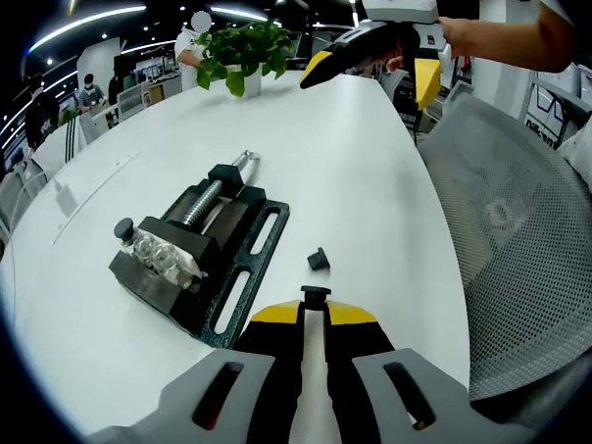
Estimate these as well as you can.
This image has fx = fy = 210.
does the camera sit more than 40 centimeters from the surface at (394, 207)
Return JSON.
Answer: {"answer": false}
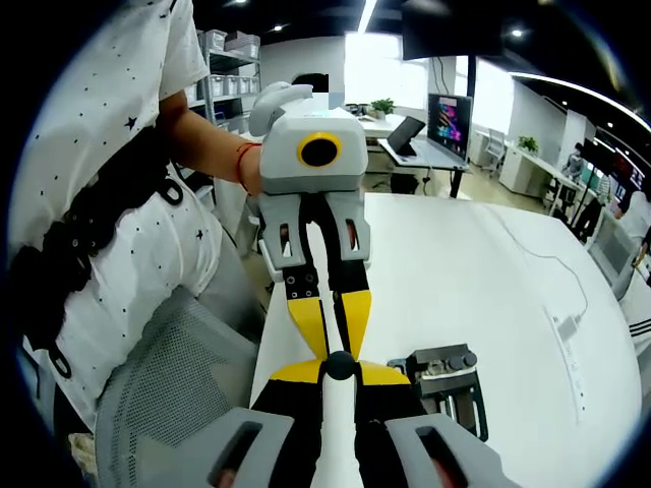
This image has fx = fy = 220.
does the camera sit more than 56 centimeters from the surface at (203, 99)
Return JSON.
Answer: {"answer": true}
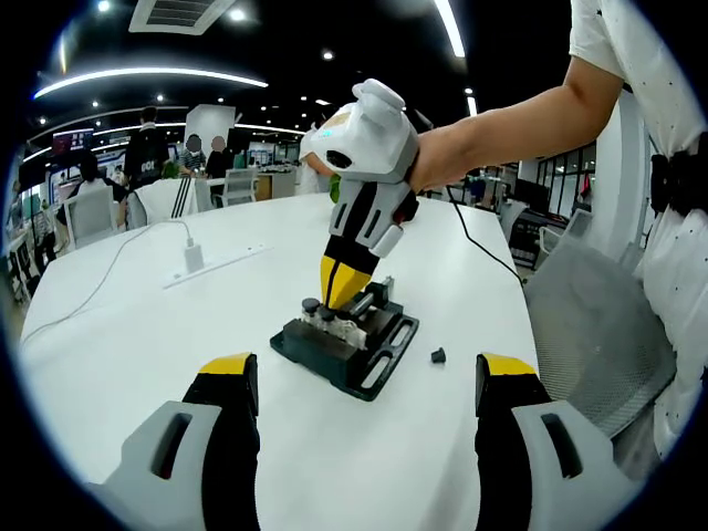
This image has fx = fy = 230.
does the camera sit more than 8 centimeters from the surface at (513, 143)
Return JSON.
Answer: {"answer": true}
